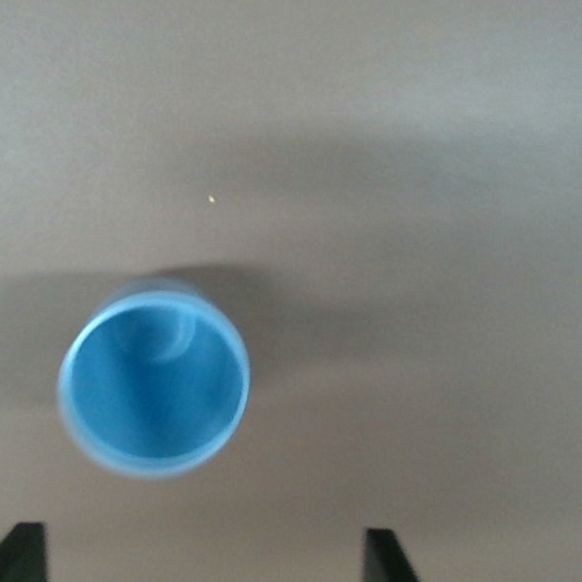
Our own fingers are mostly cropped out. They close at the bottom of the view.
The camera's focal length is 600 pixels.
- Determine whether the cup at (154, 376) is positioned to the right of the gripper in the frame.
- No
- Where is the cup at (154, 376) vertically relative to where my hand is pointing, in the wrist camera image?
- Up 2.5 cm
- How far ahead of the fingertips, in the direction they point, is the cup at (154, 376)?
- Roughly 18.6 cm
